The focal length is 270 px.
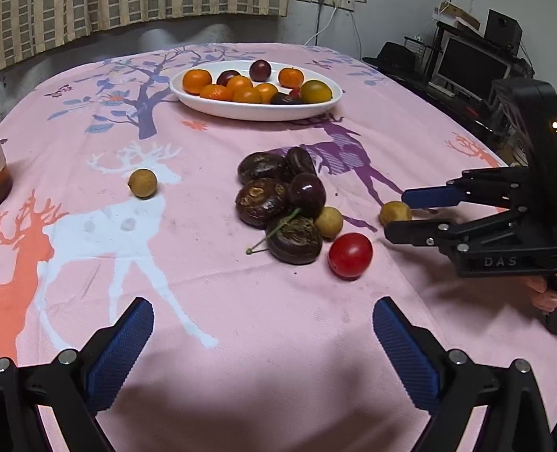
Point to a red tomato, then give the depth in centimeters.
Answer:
(350,255), 16.6 centimeters

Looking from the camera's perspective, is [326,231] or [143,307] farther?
[326,231]

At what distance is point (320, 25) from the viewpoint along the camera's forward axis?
1036mm

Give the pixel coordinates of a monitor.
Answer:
(472, 64)

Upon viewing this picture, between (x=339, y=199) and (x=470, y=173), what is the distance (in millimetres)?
129

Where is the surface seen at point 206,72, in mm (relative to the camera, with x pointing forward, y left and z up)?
(345, 105, 229)

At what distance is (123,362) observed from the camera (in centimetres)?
7.5

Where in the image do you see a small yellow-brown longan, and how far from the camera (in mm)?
(395, 213), 203 mm

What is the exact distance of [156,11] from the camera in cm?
71.8

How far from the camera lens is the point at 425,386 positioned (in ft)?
0.208

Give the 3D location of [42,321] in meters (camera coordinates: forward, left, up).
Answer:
(0.118, 0.153, -0.063)

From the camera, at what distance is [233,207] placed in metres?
0.214

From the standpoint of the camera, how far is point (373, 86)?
48.9 centimetres

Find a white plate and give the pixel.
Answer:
(221, 109)

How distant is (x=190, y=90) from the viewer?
0.343 metres

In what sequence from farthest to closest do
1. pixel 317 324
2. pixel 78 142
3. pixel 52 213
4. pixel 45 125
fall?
pixel 45 125, pixel 78 142, pixel 52 213, pixel 317 324

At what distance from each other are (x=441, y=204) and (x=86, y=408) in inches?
10.11

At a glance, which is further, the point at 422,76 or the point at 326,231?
the point at 422,76

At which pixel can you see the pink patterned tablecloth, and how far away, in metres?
[221, 332], 0.142 metres

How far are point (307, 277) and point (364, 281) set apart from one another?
4.0cm

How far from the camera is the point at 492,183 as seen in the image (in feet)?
0.538

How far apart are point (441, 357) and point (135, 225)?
8.13 inches
